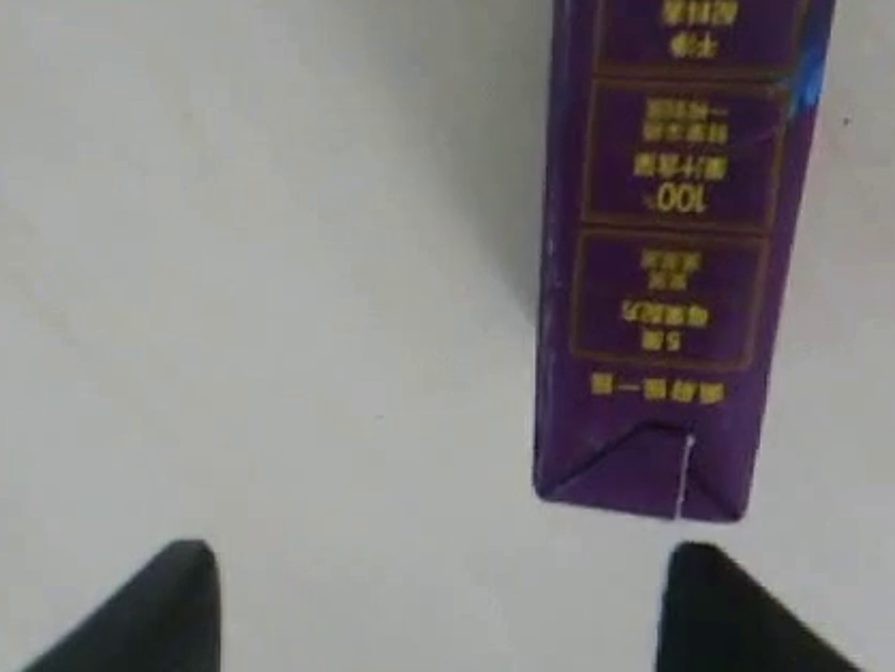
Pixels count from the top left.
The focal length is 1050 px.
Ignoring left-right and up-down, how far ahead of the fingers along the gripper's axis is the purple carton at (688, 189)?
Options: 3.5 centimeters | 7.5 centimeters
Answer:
3.5 centimeters
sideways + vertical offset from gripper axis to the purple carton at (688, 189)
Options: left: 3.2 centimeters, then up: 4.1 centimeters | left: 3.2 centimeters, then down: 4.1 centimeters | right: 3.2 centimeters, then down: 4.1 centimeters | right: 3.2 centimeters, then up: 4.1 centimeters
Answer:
right: 3.2 centimeters, then up: 4.1 centimeters
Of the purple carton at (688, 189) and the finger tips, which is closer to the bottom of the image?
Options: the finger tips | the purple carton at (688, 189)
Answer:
the finger tips
